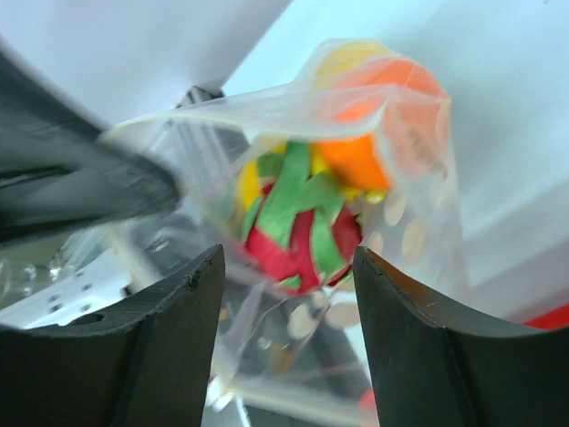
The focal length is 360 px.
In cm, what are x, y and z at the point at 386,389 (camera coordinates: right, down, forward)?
(2.8, 4.9, 9.9)

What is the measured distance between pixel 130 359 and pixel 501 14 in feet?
1.244

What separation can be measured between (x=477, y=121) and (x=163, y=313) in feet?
1.020

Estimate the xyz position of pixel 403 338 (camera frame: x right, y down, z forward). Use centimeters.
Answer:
(2.8, 2.9, 8.4)

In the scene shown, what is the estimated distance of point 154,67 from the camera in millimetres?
513

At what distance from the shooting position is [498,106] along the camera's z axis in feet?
0.973

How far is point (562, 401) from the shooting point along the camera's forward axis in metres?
0.040

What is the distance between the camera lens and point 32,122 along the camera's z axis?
125 mm

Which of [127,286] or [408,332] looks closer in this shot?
[408,332]

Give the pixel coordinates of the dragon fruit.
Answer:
[301, 232]

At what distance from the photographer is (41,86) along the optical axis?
141 millimetres

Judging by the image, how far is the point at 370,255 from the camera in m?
0.132

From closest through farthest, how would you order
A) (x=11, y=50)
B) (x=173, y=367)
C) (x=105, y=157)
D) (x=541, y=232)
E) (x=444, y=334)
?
(x=444, y=334)
(x=173, y=367)
(x=105, y=157)
(x=541, y=232)
(x=11, y=50)

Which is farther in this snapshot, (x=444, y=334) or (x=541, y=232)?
(x=541, y=232)

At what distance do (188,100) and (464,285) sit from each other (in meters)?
0.473

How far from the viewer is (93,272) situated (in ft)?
1.132

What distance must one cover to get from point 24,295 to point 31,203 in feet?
2.606

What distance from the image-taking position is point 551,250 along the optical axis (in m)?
0.260
